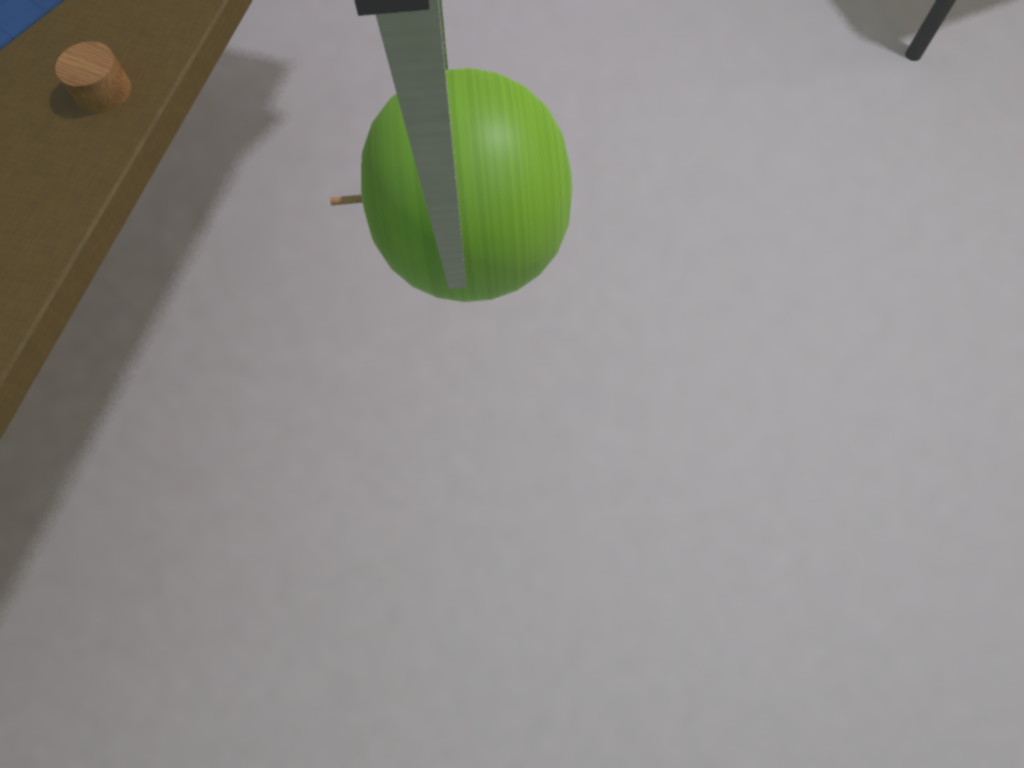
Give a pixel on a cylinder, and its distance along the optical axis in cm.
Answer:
[93,77], 56.1 cm

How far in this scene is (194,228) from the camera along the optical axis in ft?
4.159

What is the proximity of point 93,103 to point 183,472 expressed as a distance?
2.139 ft

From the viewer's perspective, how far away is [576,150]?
1317 mm

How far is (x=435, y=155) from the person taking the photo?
6.46 inches

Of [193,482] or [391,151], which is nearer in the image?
[391,151]

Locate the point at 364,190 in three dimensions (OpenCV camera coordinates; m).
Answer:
(-0.042, -0.055, 0.227)

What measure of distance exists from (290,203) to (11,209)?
751 millimetres

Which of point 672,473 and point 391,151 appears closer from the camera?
point 391,151

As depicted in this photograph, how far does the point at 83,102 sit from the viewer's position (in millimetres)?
574

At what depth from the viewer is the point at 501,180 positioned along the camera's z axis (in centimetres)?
21.1

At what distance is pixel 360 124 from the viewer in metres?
1.342

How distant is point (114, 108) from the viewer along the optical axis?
0.584m

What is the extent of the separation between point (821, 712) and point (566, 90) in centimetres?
103.1

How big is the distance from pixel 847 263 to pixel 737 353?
0.789ft

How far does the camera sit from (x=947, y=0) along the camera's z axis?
1.264 m

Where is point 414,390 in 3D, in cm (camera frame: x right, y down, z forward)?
(-14.2, 0.9, 115.8)

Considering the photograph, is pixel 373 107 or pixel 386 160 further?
pixel 373 107
